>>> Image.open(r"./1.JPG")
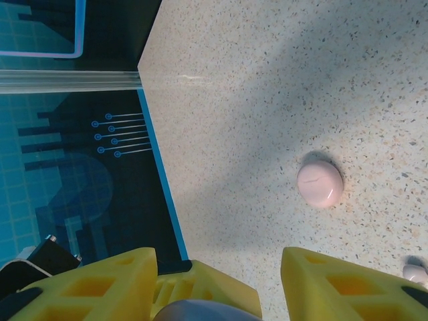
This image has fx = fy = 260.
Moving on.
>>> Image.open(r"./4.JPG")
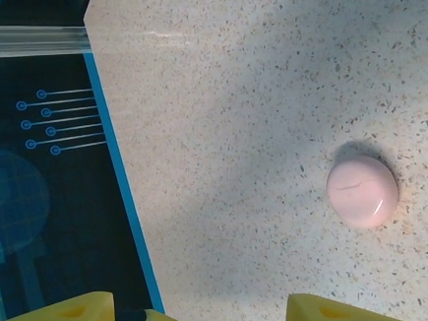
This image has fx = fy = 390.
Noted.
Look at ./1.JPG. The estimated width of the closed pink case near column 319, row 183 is 4.6 cm.
